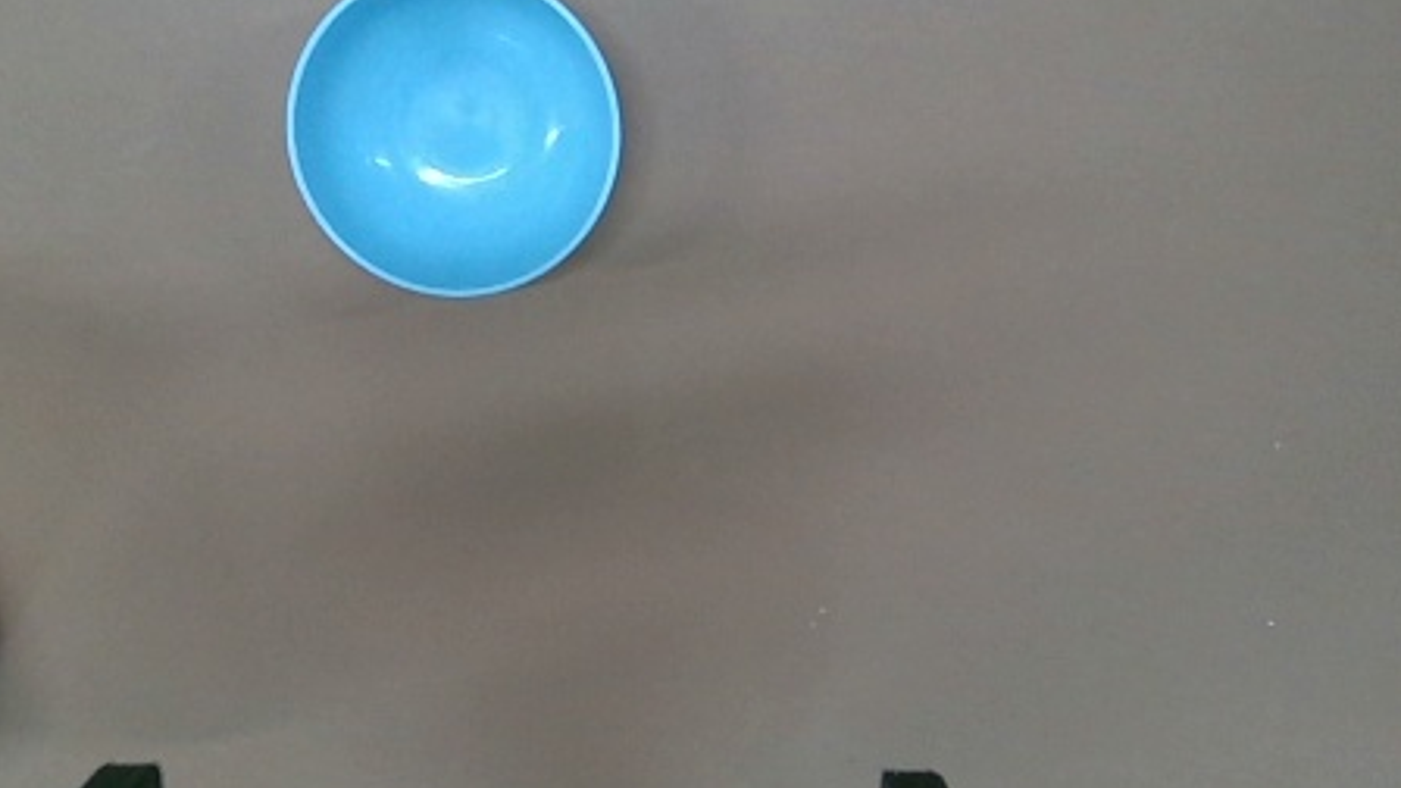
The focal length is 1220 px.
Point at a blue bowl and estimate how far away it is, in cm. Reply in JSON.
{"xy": [451, 98], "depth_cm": 51.9}
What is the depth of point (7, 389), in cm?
57.0
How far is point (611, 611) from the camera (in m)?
0.608
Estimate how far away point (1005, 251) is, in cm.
55.6
